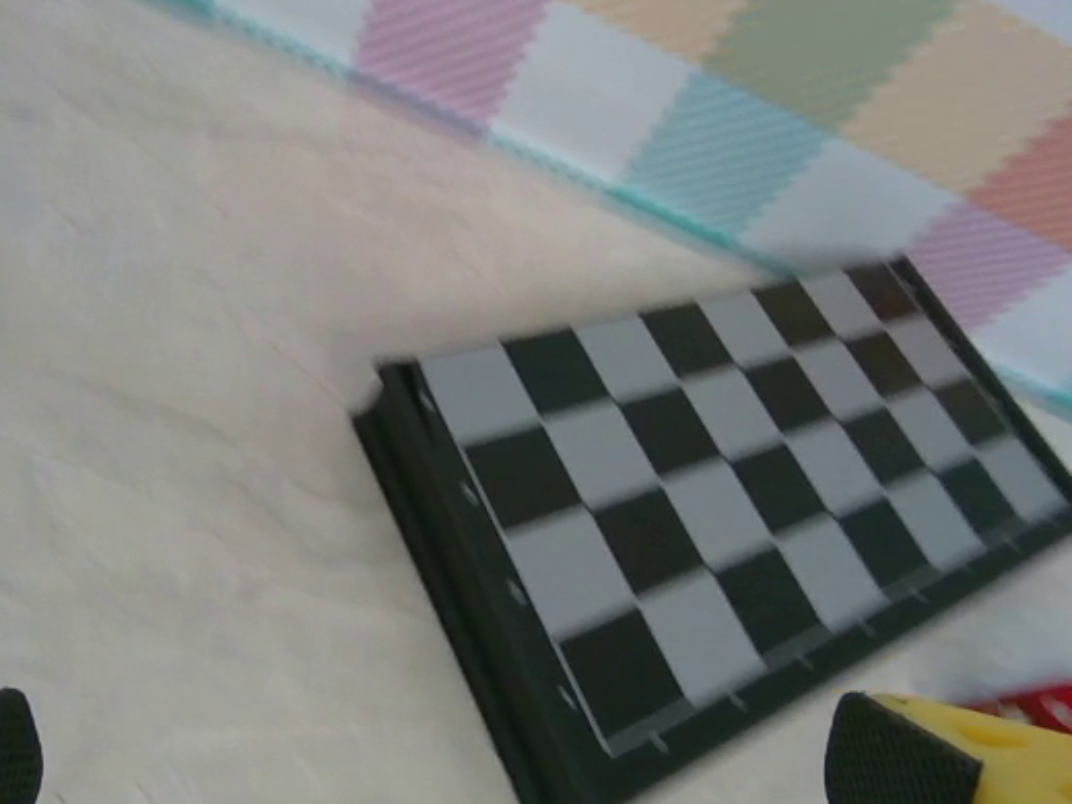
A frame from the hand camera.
Give a pixel on a folded black-and-grey chessboard, and its distance along the optical axis in m. 706,532, 0.33 meters
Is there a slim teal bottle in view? No.
